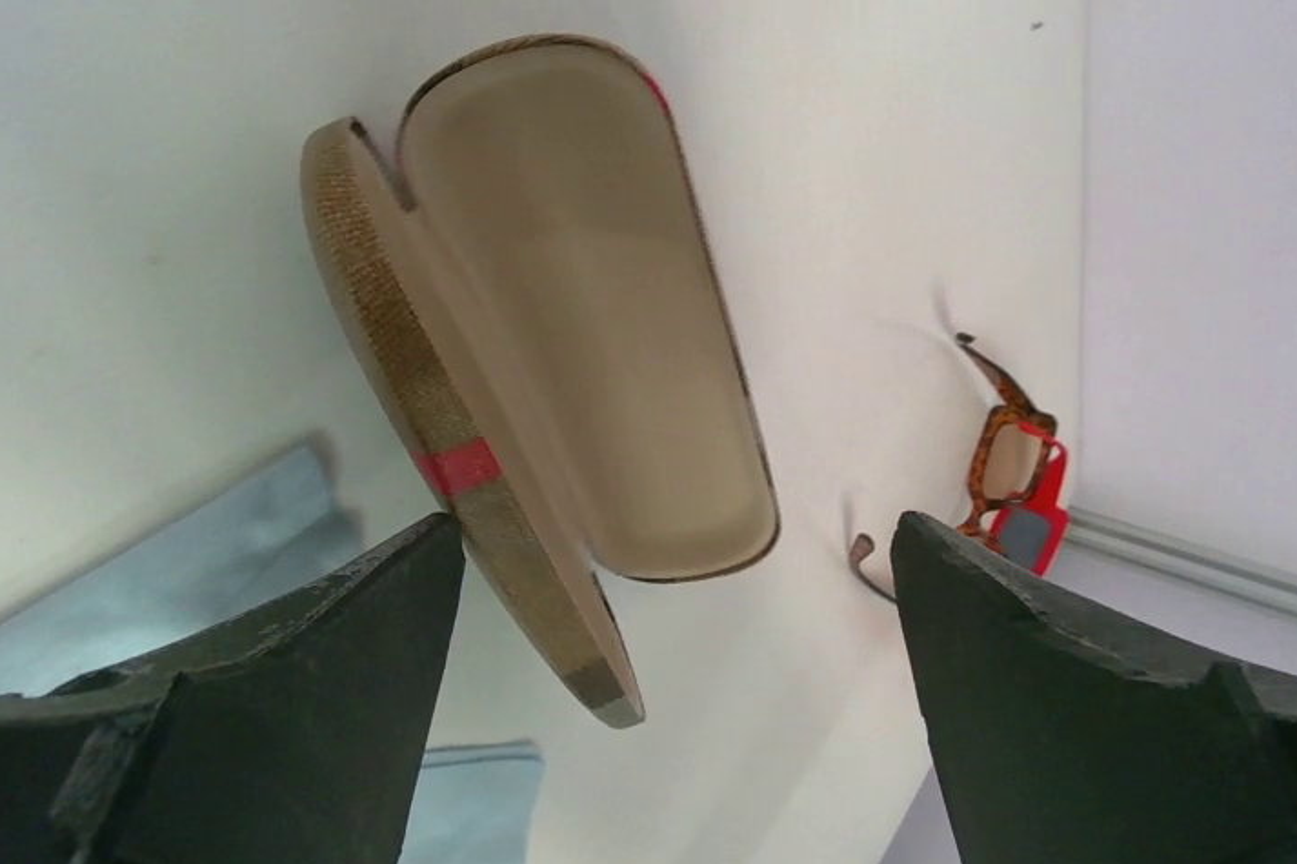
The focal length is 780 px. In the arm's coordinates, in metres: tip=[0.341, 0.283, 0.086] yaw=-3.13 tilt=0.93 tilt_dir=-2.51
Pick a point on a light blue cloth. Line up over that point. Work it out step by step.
Light blue cloth: at (270, 535)
Spot straight below the gripper: (453, 423)
Gap right in the image ≈ -0.048 m
Gap up in the image ≈ -0.011 m
Image right, in the arm's axes = (cos(yaw), sin(yaw)) = (cos(-3.13), sin(-3.13)) = (-1.000, -0.012)
Image up, in the arm's axes = (-sin(yaw), cos(yaw)) = (0.012, -1.000)
Move = gap right × image right + gap up × image up = -0.048 × (-1.000, -0.012) + (-0.011) × (0.012, -1.000) = (0.048, 0.012) m
New position = tip + move = (0.341, 0.283) + (0.048, 0.012) = (0.389, 0.295) m
Distance to move = √(0.048² + 0.012²) = 0.049 m
Lined up already (within 0.02 m)? 0.049 ≥ 0.02, so no
